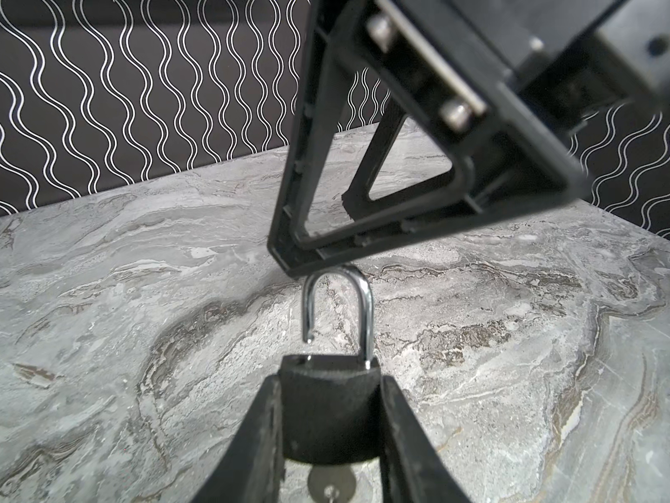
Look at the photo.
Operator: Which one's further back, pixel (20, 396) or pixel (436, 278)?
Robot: pixel (436, 278)
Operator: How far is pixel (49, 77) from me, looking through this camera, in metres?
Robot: about 0.390m
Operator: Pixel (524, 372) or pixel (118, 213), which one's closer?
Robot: pixel (524, 372)
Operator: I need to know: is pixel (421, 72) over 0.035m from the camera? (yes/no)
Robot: yes
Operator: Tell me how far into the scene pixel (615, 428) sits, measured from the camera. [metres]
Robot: about 0.270m
